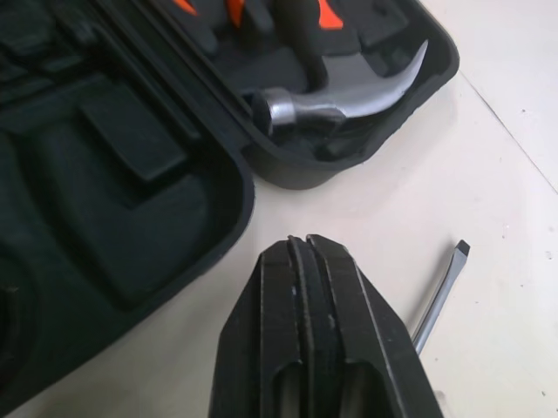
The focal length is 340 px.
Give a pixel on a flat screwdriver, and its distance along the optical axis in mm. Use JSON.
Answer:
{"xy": [438, 293], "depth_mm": 163}

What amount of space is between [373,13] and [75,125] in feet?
0.555

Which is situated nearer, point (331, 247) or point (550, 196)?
point (331, 247)

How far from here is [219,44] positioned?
6.77 inches

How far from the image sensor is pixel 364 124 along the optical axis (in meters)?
0.166

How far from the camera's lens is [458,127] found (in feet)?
0.712

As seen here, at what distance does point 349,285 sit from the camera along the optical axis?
0.069m

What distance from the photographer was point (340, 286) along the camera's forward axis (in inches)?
2.66

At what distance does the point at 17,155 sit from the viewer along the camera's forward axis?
0.408 ft

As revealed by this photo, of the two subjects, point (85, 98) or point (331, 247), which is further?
point (85, 98)

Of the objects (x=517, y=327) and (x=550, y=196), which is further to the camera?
(x=550, y=196)

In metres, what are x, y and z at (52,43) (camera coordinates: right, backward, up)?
(-0.095, -0.146, 0.069)

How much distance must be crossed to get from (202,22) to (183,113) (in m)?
0.061

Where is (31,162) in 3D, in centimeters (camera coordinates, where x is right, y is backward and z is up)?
(-8.9, -12.5, 1.6)

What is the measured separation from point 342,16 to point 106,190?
0.150m

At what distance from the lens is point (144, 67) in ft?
0.471

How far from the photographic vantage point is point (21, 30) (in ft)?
0.470

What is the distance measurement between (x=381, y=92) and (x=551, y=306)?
145mm
